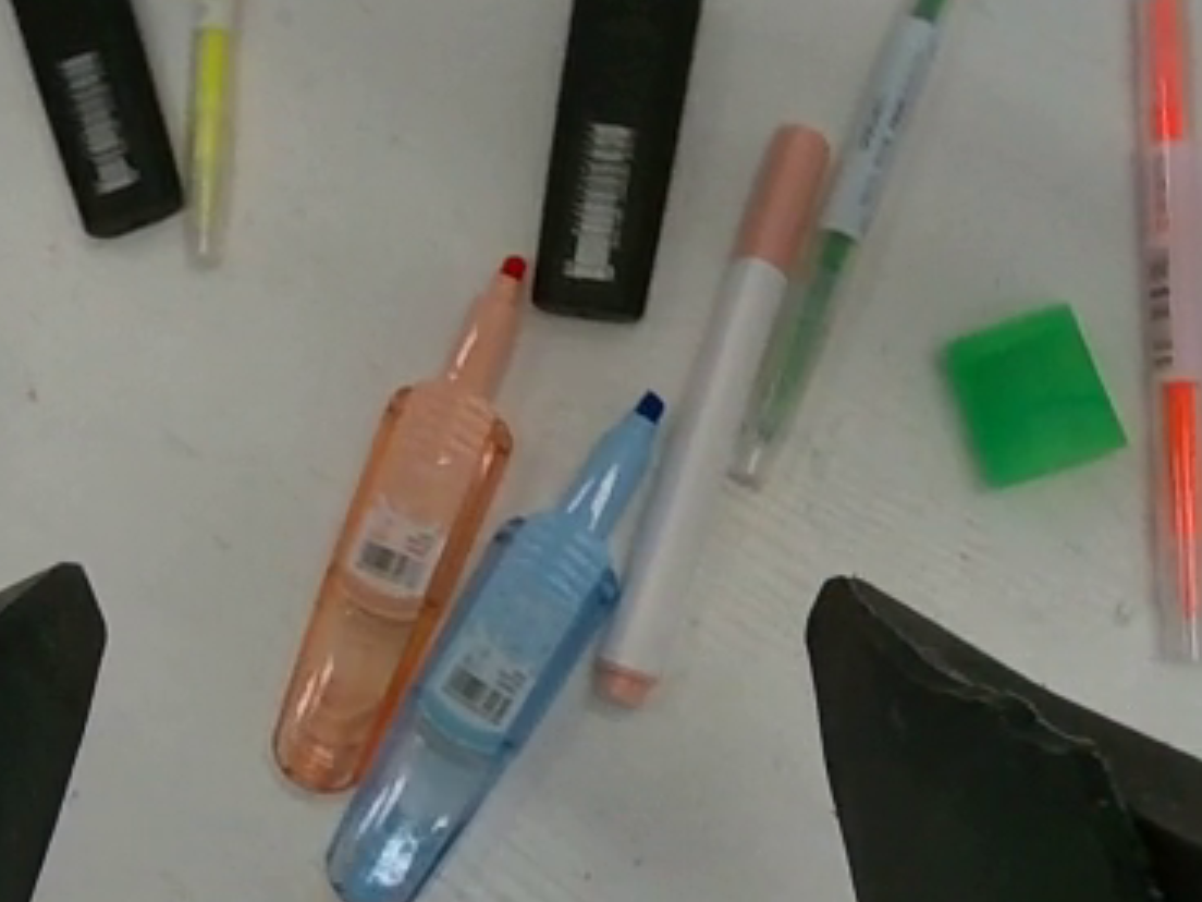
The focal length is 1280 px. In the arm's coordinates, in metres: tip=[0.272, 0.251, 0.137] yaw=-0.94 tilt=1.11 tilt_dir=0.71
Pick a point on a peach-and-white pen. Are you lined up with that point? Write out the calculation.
Peach-and-white pen: pixel (645, 629)
Going straight down, the gripper lands at: (559, 664)
Gap right in the picture ~ 0.016 m
Gap up in the picture ~ 0.007 m
Picture right, in the arm's axes = (cos(yaw), sin(yaw)) = (cos(-0.94), sin(-0.94)) = (0.590, -0.808)
Picture up, in the arm's axes = (-sin(yaw), cos(yaw)) = (0.808, 0.590)
Move = gap right * picture right + gap up * picture up = 0.016 * (0.590, -0.808) + 0.007 * (0.808, 0.590) = (0.015, -0.009) m
Target = tip + move = (0.272, 0.251) + (0.015, -0.009) = (0.287, 0.242) m
Distance to move = sqrt(0.015**2 + (-0.009)**2) = 0.017 m
Lined up (within 0.02 m)? 0.017 < 0.02, so yes
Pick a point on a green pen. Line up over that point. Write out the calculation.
Green pen: pixel (912, 40)
Going straight down, the gripper lands at: (559, 664)
Gap right in the picture ~ 0.075 m
Gap up in the picture ~ 0.126 m
Picture right, in the arm's axes = (cos(yaw), sin(yaw)) = (cos(-0.94), sin(-0.94)) = (0.590, -0.808)
Picture up, in the arm's axes = (-sin(yaw), cos(yaw)) = (0.808, 0.590)
Move = gap right * picture right + gap up * picture up = 0.075 * (0.590, -0.808) + 0.126 * (0.808, 0.590) = (0.146, 0.014) m
Target = tip + move = (0.272, 0.251) + (0.146, 0.014) = (0.418, 0.265) m
Distance to move = sqrt(0.146**2 + 0.014**2) = 0.147 m
Lined up before the move (within 0.02 m)? 0.147 >= 0.02, so no
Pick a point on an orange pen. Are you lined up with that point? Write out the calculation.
Orange pen: pixel (1174, 243)
Going straight down, the gripper lands at: (559, 664)
Gap right in the picture ~ 0.122 m
Gap up in the picture ~ 0.081 m
Picture right, in the arm's axes = (cos(yaw), sin(yaw)) = (cos(-0.94), sin(-0.94)) = (0.590, -0.808)
Picture up, in the arm's axes = (-sin(yaw), cos(yaw)) = (0.808, 0.590)
Move = gap right * picture right + gap up * picture up = 0.122 * (0.590, -0.808) + 0.081 * (0.808, 0.590) = (0.137, -0.051) m
Target = tip + move = (0.272, 0.251) + (0.137, -0.051) = (0.409, 0.200) m
Distance to move = sqrt(0.137**2 + (-0.051)**2) = 0.146 m
Lined up (within 0.02 m)? 0.146 >= 0.02, so no
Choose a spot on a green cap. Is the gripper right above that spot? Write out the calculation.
Green cap: pixel (1037, 413)
Going straight down, the gripper lands at: (559, 664)
Gap right in the picture ~ 0.092 m
Gap up in the picture ~ 0.047 m
Picture right, in the arm's axes = (cos(yaw), sin(yaw)) = (cos(-0.94), sin(-0.94)) = (0.590, -0.808)
Picture up, in the arm's axes = (-sin(yaw), cos(yaw)) = (0.808, 0.590)
Move = gap right * picture right + gap up * picture up = 0.092 * (0.590, -0.808) + 0.047 * (0.808, 0.590) = (0.092, -0.047) m
Target = tip + move = (0.272, 0.251) + (0.092, -0.047) = (0.364, 0.204) m
Distance to move = sqrt(0.092**2 + (-0.047)**2) = 0.103 m
Lined up (within 0.02 m)? 0.103 >= 0.02, so no
